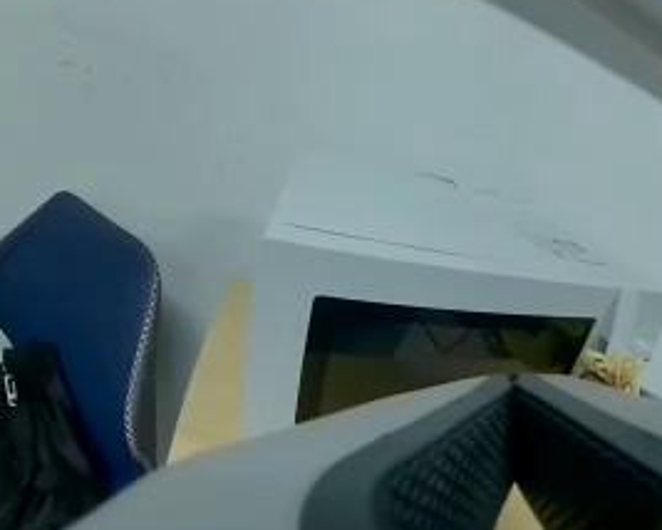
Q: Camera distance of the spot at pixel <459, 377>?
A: Approximately 0.327 m.
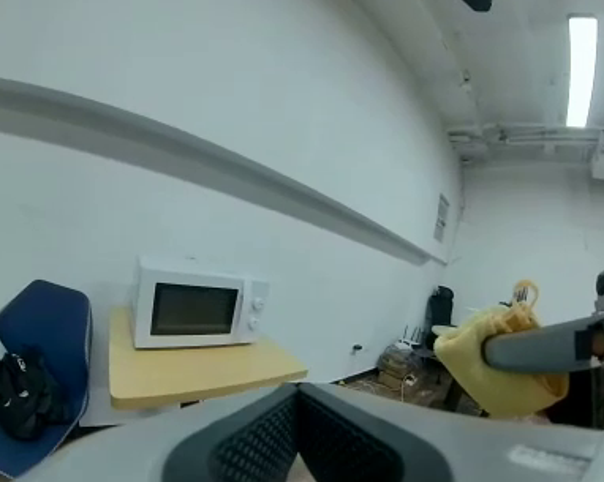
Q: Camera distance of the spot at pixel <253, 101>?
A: Approximately 1.035 m.
